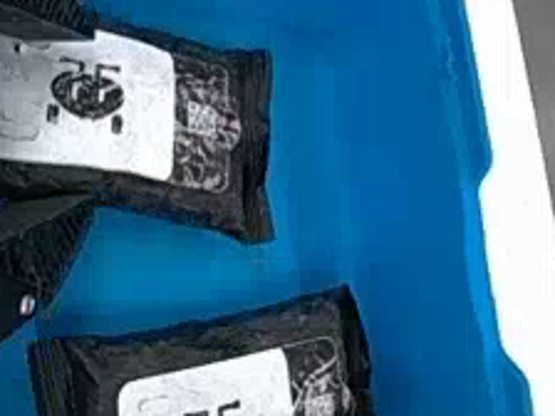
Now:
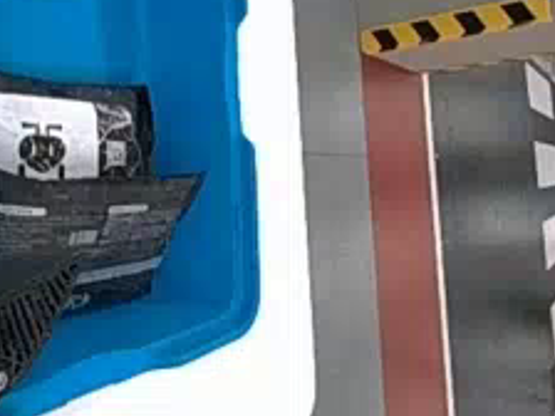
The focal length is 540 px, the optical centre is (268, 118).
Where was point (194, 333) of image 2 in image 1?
out of view
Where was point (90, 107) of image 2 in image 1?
[283, 357]
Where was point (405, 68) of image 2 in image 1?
out of view
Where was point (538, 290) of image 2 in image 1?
out of view
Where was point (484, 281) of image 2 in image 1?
out of view
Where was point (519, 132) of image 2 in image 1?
out of view
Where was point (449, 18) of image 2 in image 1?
out of view
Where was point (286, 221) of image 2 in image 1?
out of view
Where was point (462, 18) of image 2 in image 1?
out of view
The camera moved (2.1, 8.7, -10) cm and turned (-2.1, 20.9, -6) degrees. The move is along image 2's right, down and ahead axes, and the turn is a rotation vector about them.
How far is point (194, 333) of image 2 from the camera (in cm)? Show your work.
Match in image 1: out of view, so can't triangulate
Depth by eye ≈ 30.1 cm
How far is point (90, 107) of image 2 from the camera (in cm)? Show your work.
Match in image 1: (283, 357)
Lens distortion: small
With the camera's turn undone = (283, 357) rotated by (2.1, -20.9, 6) degrees = (54, 338)
Parallax in y = 338 - 107 = 231 px
Pixels from centre = 338 - 118 = 220 px
Depth = (focal length · move down - pixels from centre · move ahead) / parallax = (540 · 8.7 - 220 · (-10)) / 231 = (4698 - (-2200)) / 231 = 6898 / 231 = 29.9 cm
